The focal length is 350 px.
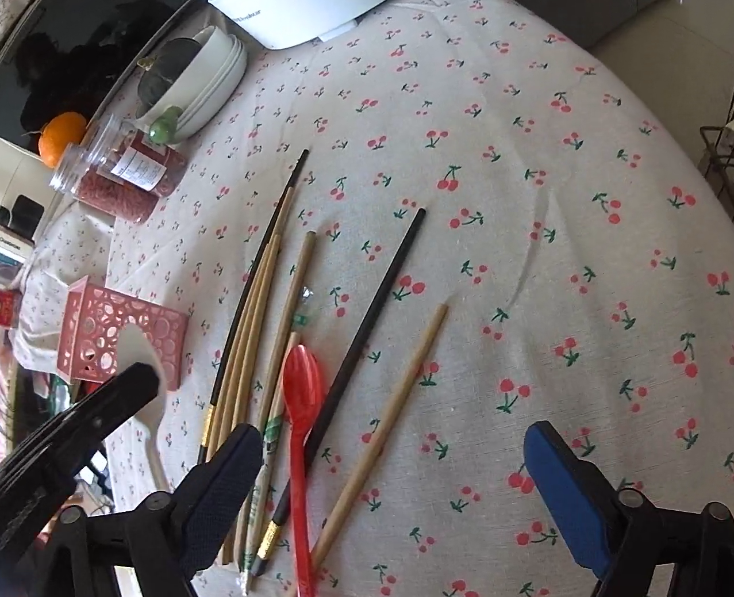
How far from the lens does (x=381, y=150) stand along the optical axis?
217 mm

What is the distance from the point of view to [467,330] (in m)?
0.157

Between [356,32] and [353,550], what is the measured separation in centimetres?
41.7

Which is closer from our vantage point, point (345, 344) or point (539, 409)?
point (539, 409)

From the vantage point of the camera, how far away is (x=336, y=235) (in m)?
0.214

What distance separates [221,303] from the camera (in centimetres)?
25.3

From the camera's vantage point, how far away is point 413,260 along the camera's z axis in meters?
0.182

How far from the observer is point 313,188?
0.238 m

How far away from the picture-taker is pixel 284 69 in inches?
12.54

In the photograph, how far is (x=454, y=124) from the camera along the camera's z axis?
19.5cm

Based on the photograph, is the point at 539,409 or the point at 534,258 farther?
the point at 534,258

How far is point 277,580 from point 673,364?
0.249 metres

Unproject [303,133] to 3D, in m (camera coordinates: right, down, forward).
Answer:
(-0.053, -0.134, 0.264)

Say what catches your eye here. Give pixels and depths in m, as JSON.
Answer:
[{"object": "scattered wooden chopsticks", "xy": [392, 418], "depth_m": 0.160}, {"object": "bamboo chopsticks", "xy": [255, 316], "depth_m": 0.223}]

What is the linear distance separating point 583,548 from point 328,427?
143 mm

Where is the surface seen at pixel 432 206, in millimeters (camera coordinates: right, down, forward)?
(35, -50, 186)

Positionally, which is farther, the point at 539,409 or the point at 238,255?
the point at 238,255

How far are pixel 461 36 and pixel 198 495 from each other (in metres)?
0.314
